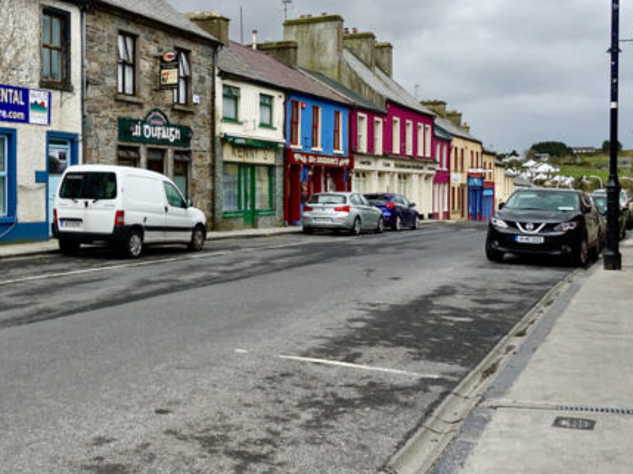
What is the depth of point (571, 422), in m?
5.102
